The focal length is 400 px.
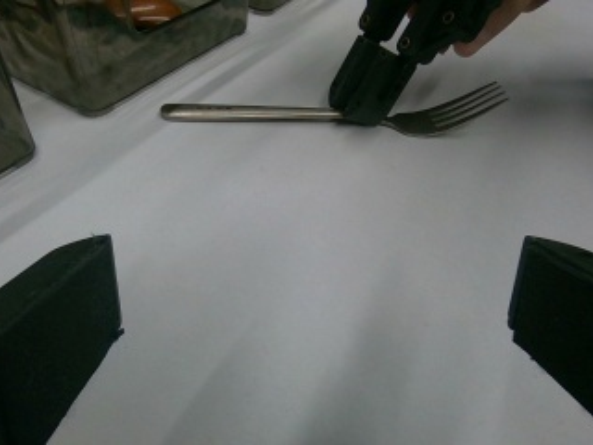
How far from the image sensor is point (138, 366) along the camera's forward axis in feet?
0.424

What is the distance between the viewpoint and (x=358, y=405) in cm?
13.3

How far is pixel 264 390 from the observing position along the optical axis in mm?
131

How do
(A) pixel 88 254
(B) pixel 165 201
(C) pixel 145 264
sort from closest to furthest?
(A) pixel 88 254, (C) pixel 145 264, (B) pixel 165 201

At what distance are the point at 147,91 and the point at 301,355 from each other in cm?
17.5

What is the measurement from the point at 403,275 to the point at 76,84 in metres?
0.180

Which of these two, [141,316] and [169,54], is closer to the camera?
[141,316]

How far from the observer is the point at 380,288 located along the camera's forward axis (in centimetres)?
16.5

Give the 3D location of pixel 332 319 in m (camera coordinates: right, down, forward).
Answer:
(0.013, 0.037, 0.152)

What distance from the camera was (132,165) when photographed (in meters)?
0.189

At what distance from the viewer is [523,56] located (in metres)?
0.335

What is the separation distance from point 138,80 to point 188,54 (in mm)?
43

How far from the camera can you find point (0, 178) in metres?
0.171

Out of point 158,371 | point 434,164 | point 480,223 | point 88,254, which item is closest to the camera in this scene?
point 88,254

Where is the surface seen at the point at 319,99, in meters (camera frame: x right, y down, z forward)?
(0.014, -0.076, 0.251)

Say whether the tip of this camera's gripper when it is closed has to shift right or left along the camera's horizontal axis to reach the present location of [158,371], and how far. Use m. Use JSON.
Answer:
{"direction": "left", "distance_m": 0.049}

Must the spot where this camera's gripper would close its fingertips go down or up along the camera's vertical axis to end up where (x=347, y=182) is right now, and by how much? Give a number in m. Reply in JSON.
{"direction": "up", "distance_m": 0.028}

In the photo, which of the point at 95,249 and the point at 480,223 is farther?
the point at 480,223

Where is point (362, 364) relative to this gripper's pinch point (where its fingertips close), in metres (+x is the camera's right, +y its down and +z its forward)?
(0.019, 0.042, 0.029)

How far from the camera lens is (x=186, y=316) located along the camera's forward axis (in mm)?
143

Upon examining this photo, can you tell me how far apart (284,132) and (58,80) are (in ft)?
0.390

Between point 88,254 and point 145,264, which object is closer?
point 88,254

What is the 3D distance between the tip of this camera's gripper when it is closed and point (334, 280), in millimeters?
53

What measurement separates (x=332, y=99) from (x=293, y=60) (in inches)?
2.61

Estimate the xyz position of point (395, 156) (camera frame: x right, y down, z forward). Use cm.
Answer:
(5.4, -3.6, 22.3)

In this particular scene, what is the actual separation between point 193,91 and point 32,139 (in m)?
0.093

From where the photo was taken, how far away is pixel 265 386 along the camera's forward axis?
13.2cm
